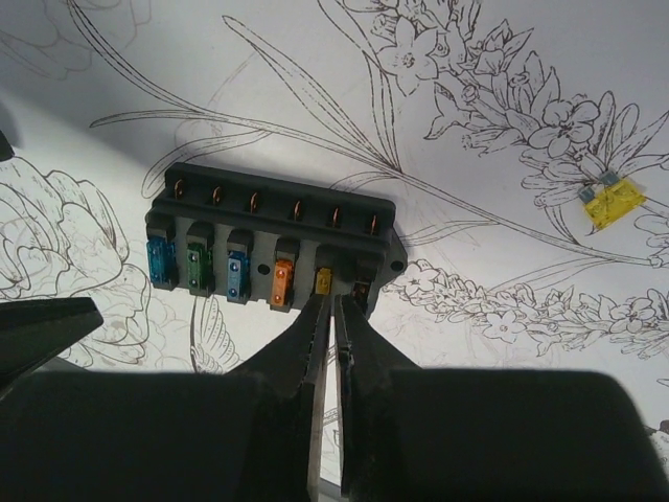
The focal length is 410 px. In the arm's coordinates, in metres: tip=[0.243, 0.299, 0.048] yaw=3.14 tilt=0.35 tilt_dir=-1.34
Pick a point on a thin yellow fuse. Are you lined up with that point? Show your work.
Thin yellow fuse: at (619, 198)
Spot straight below the gripper: (333, 247)
Offset right in the image ≈ 0.110 m
Offset up in the image ≈ 0.030 m
Image right, in the arm's axes = (cos(yaw), sin(yaw)) = (cos(3.14), sin(3.14)) = (-1.000, 0.002)
Image up, in the arm's axes = (-sin(yaw), cos(yaw)) = (-0.002, -1.000)
Move = offset right * image right + offset up * image up = 0.110 * (-1.000, 0.002) + 0.030 * (-0.002, -1.000) = (-0.110, -0.030) m
Goal = tip + move = (0.243, 0.299) + (-0.110, -0.030) = (0.133, 0.269) m
Length of the move = sqrt((-0.110)^2 + (-0.030)^2) = 0.114 m
Lined up (within 0.02 m)? 0.114 >= 0.02, so no
